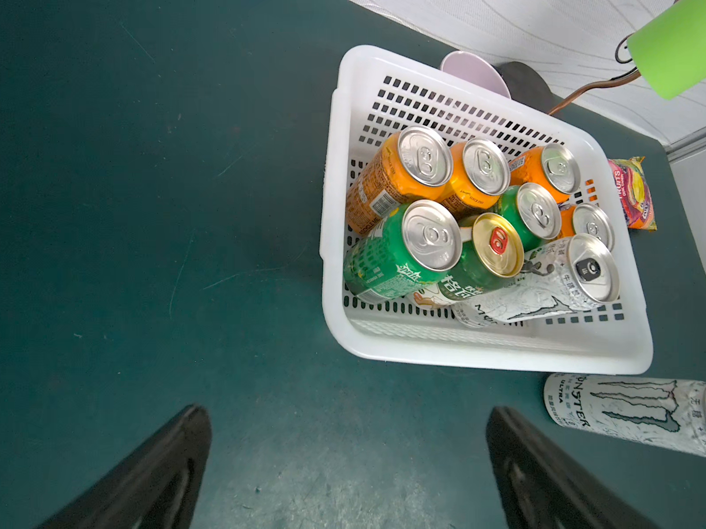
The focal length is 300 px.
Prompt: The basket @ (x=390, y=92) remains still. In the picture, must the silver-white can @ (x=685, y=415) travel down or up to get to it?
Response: Up.

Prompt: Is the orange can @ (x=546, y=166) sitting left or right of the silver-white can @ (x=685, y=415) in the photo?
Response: Left.

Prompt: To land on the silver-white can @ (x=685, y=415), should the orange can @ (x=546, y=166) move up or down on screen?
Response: Down.

